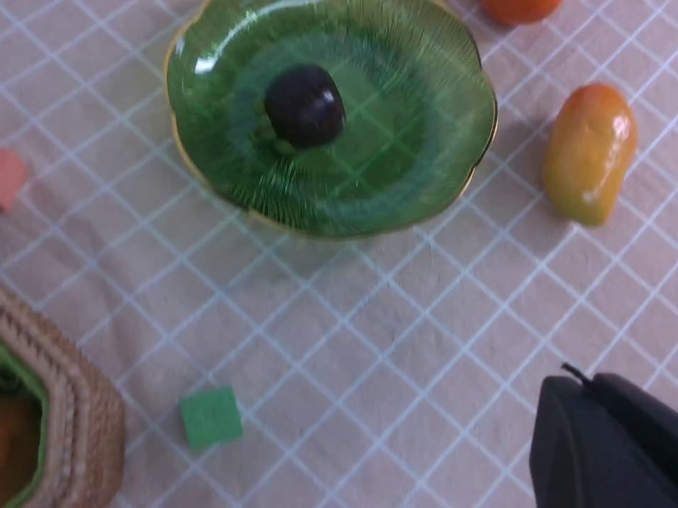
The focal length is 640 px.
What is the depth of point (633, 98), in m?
0.560
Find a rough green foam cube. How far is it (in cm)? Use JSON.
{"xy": [211, 418], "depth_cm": 40.0}
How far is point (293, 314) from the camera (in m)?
0.462
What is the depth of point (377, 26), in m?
0.536
